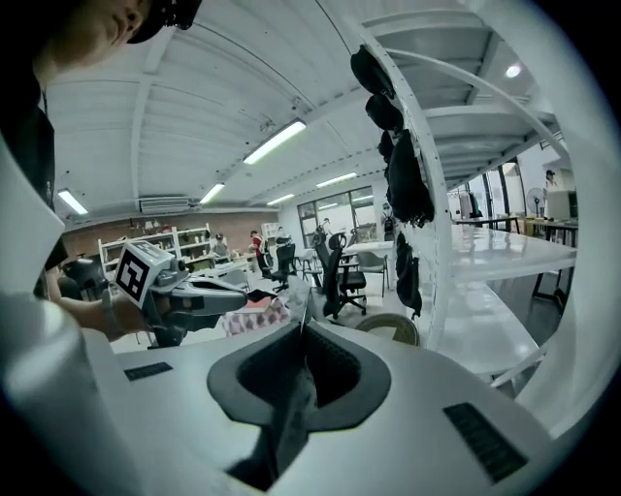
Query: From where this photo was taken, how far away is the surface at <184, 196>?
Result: about 2.67 m
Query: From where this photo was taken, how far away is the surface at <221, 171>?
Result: about 2.37 m
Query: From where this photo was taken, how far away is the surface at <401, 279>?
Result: about 0.64 m
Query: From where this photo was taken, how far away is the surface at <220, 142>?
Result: about 1.63 m
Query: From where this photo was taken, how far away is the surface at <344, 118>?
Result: about 1.78 m
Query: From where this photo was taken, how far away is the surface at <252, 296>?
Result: about 1.09 m
